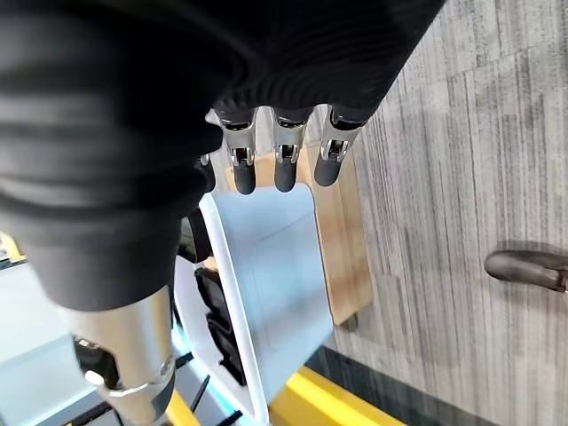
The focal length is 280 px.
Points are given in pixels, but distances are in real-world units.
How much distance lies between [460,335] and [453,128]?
444 mm

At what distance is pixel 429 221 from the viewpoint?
1.958 ft

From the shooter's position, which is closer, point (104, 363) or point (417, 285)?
point (104, 363)

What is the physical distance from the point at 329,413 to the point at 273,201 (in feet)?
1.990

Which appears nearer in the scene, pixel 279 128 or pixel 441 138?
pixel 279 128

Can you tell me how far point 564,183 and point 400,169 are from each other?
25.6 centimetres

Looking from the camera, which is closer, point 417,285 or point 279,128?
point 279,128

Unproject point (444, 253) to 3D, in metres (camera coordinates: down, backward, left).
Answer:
(0.056, -0.596, -0.368)

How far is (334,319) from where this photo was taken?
2.183 ft

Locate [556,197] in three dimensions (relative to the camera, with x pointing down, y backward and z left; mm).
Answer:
(-48, -453, -465)

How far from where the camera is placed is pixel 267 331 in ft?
1.580

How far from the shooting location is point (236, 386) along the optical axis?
0.613 metres

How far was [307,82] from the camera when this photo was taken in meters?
0.076

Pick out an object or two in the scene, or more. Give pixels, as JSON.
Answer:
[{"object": "box", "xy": [266, 293]}]

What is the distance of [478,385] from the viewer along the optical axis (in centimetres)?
62.5

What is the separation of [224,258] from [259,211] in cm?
9.9

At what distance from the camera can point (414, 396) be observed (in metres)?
0.761

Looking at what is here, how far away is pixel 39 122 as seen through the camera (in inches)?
1.62
